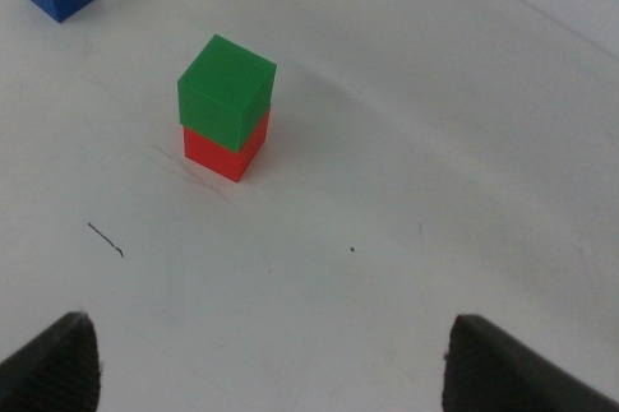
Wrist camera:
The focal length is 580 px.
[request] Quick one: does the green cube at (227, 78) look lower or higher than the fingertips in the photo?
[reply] higher
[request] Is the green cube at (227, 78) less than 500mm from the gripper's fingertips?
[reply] yes
